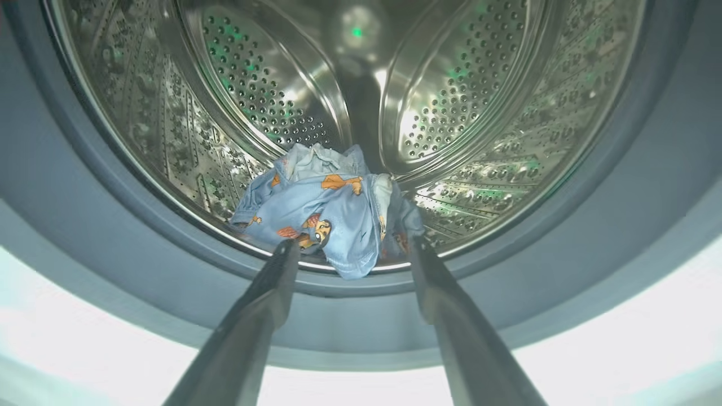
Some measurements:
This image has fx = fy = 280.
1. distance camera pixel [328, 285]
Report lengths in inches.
7.7 in
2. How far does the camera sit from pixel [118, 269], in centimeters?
14.5 cm
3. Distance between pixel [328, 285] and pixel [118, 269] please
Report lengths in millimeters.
124 mm
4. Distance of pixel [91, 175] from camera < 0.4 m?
yes
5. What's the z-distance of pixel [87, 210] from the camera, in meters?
0.145 m
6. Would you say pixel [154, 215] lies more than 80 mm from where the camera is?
yes
